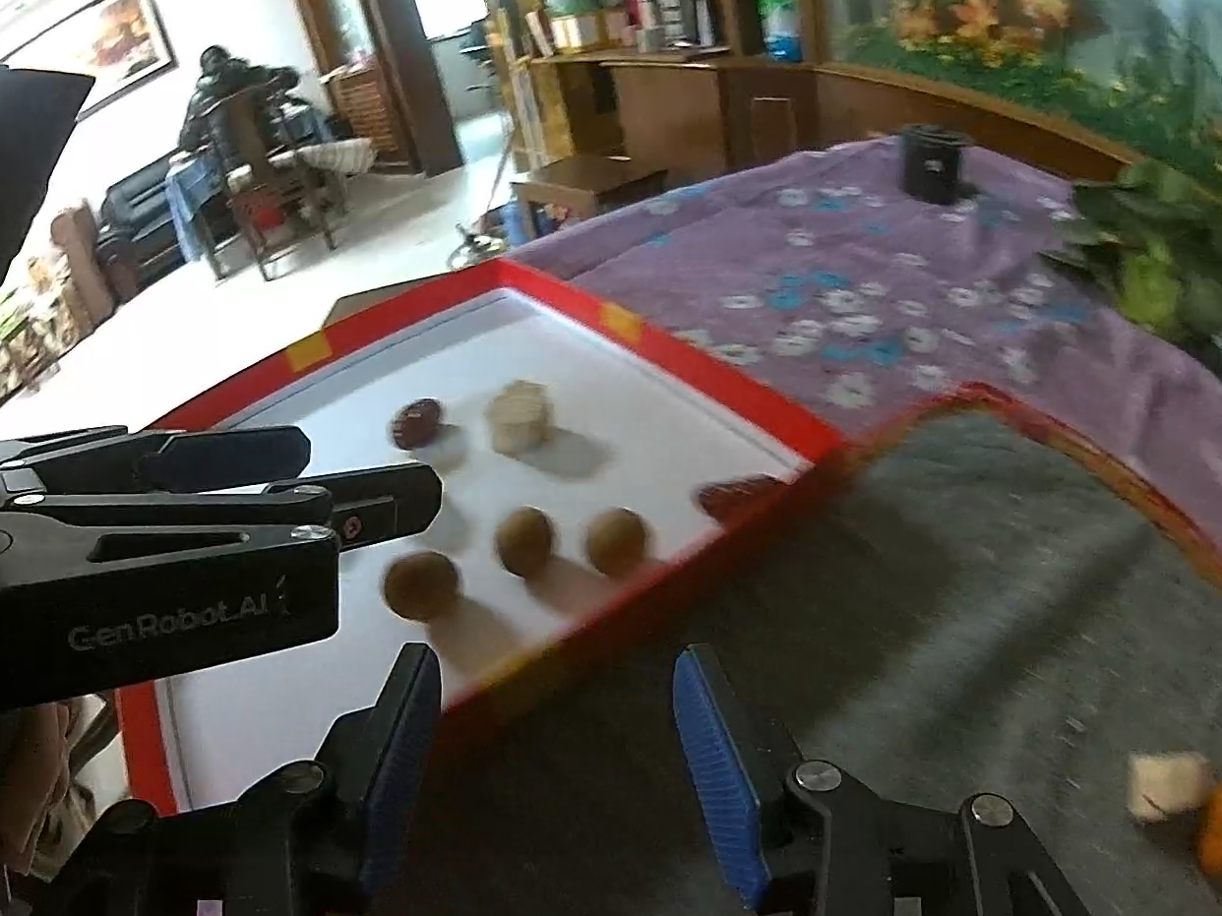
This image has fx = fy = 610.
**Which side of centre would the round brown fruit located at x=419, y=582 appear on in a copy of this photo wrongly mirrored left-to-right once, left or right?**
right

**Hit the purple flowered cloth located at x=862, y=298 sideways toward the farthest side edge of the frame. Which way is that, left or right?**
left

